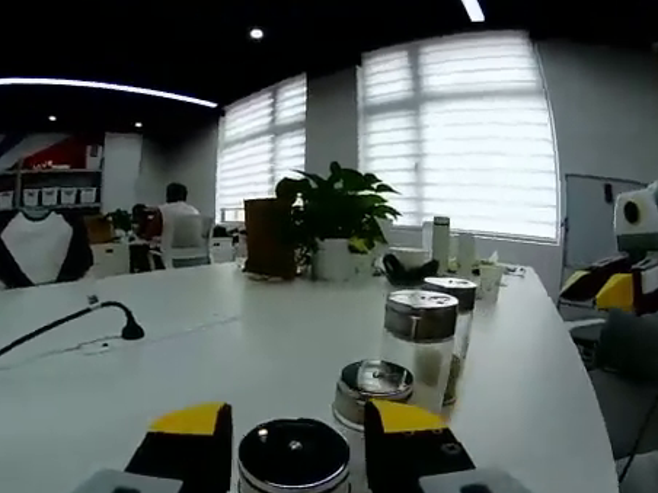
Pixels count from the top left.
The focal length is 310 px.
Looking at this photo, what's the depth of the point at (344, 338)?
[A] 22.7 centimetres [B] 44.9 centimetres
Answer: B
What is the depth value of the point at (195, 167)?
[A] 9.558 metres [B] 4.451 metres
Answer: B
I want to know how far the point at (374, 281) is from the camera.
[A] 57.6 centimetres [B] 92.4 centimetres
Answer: B
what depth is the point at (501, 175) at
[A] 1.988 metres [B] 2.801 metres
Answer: A
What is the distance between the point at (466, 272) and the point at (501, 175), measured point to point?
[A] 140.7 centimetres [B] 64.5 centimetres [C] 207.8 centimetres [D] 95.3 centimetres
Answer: A
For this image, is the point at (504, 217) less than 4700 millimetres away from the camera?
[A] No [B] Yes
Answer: B
